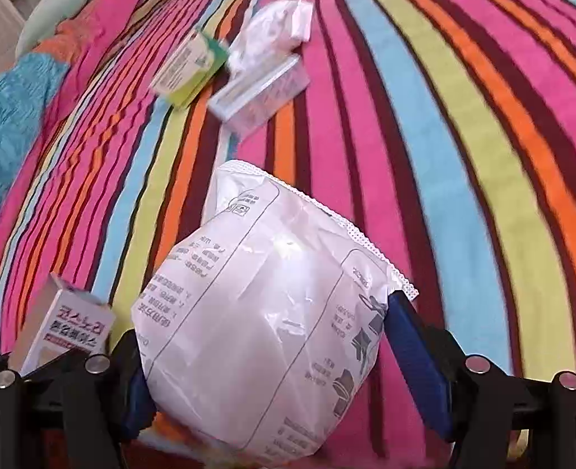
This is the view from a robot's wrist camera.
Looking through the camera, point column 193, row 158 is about 30.2 centimetres away.
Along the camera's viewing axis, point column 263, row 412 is 8.5 centimetres out.
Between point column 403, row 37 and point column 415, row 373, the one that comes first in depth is point column 415, row 373.
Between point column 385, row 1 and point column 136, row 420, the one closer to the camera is point column 136, row 420.
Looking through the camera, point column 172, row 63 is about 31.7 centimetres away.
